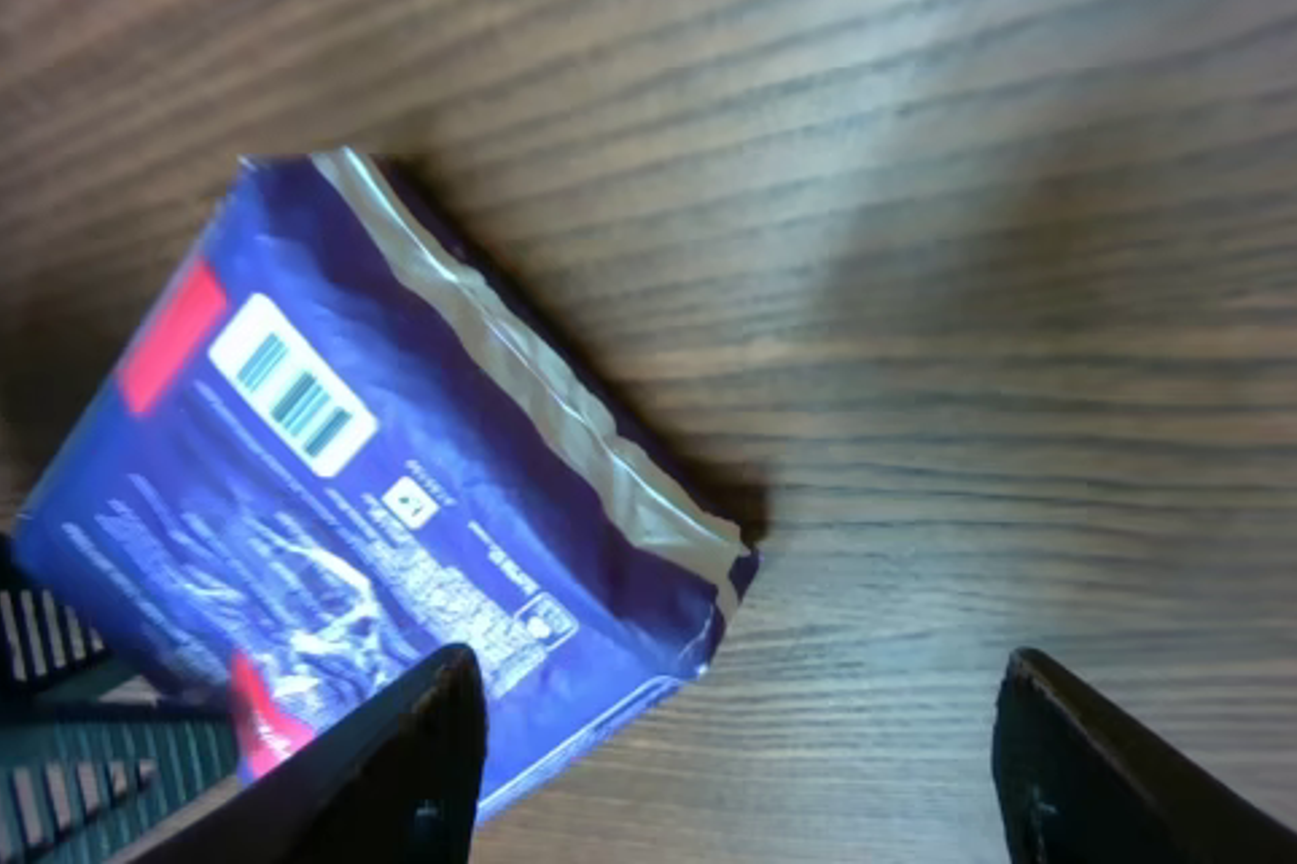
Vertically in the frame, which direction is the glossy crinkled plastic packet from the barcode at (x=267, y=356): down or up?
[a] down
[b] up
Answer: a
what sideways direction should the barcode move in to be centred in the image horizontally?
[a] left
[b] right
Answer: b
